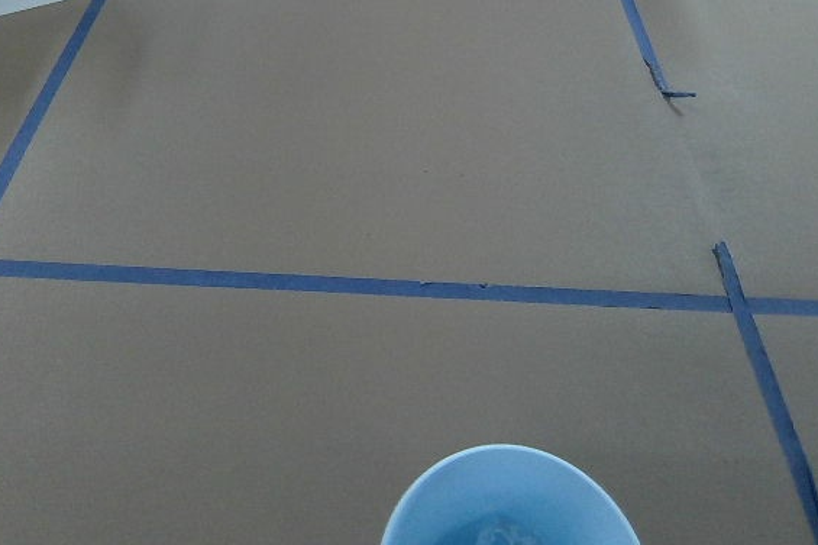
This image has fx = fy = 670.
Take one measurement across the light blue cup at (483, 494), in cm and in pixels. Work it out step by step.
True size ≈ 6.1 cm
Edge pixels: (404, 494), (607, 494)
Size in pixels = 607 - 404 = 203 px
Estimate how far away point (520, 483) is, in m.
0.220
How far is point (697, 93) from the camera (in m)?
0.465
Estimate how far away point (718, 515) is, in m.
0.282
